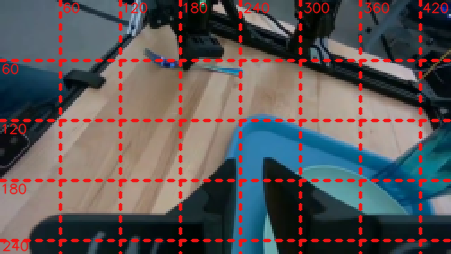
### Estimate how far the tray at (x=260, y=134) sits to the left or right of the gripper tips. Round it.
Close to 5 cm right.

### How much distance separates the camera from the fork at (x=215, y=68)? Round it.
I'd say 47 cm.

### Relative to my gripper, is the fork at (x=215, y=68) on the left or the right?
Pretty sure it's left.

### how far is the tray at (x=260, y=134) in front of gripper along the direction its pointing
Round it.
Still 27 cm.

